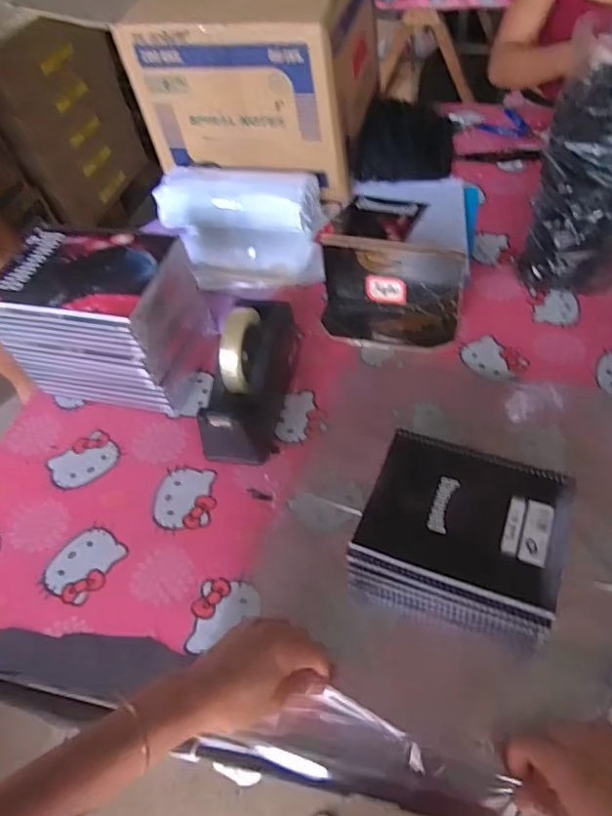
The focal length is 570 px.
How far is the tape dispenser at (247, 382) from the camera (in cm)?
69.9
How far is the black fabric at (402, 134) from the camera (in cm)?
109.9
